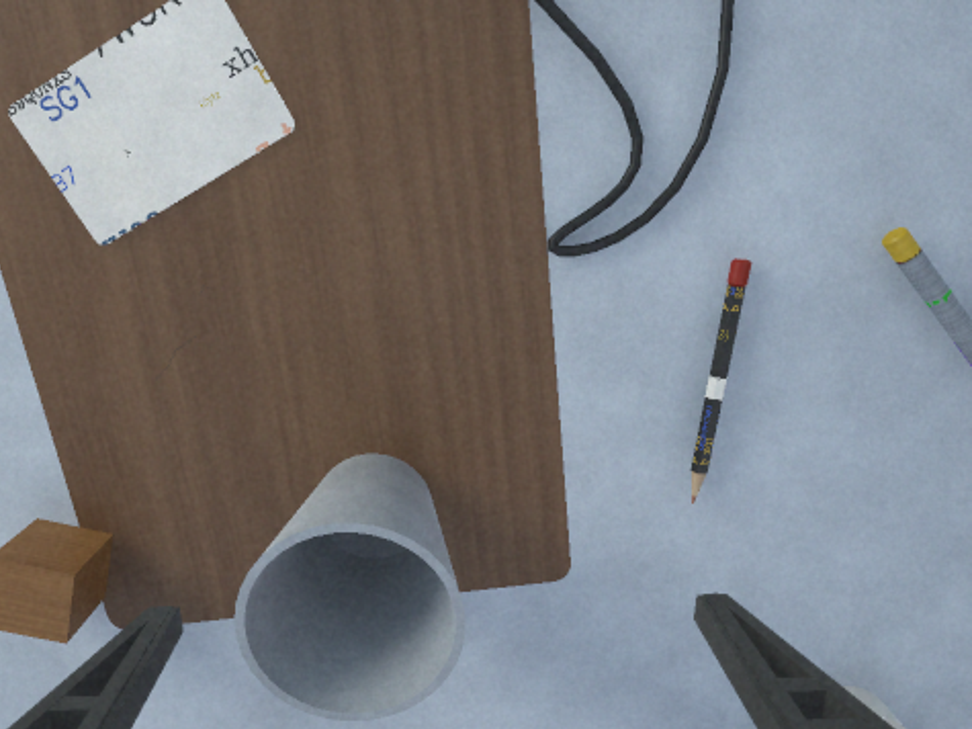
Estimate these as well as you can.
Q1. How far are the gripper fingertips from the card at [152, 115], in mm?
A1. around 208 mm

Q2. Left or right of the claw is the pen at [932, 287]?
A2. right

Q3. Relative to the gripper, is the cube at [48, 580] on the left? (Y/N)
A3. Y

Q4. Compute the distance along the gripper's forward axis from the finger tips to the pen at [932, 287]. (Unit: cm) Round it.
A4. around 15 cm

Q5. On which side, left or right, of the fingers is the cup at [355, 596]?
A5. left

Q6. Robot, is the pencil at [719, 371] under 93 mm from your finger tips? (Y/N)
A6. N

